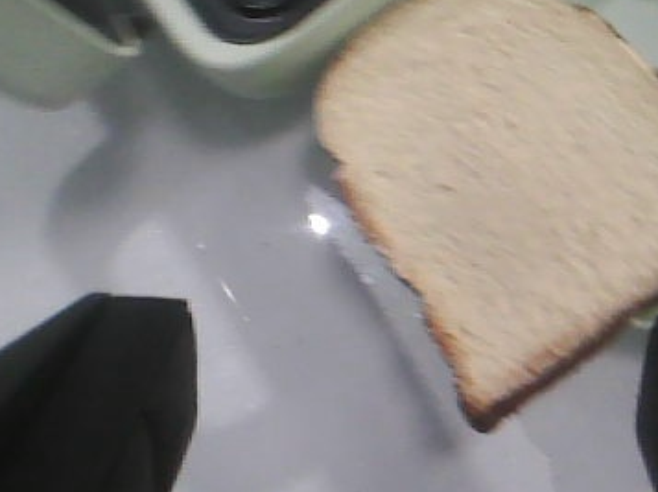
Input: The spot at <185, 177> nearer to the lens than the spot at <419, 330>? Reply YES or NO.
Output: NO.
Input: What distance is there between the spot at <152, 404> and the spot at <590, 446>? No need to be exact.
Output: 203 millimeters.
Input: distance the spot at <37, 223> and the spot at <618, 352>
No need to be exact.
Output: 234 millimeters.
